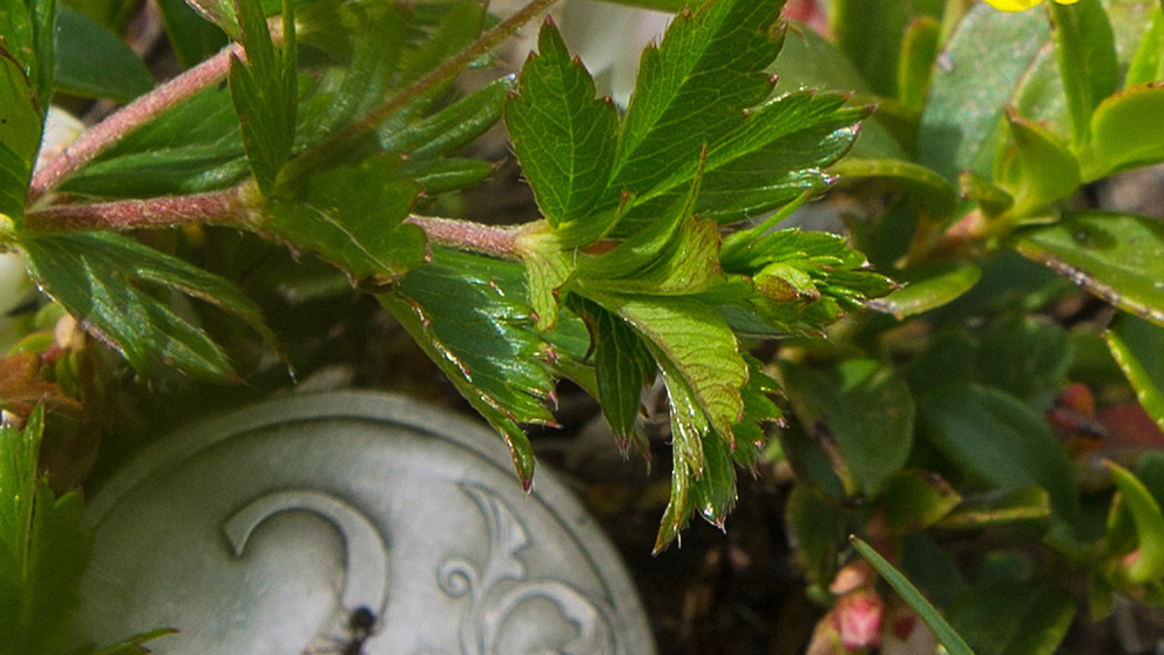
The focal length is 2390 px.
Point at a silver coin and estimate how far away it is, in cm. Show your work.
Pixel: (353, 602)
Opposite edges: (87, 588), (644, 622)
Apparent size = √((644 − 87)² + (622 − 588)²) = 558 px
Real size ≈ 2.4 cm
Distance = focal length × real size / apparent size = 2390 × 2.4 / 558 = 10.3 cm
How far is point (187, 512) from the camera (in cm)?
10.3
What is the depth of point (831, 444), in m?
0.103
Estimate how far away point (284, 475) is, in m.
0.104
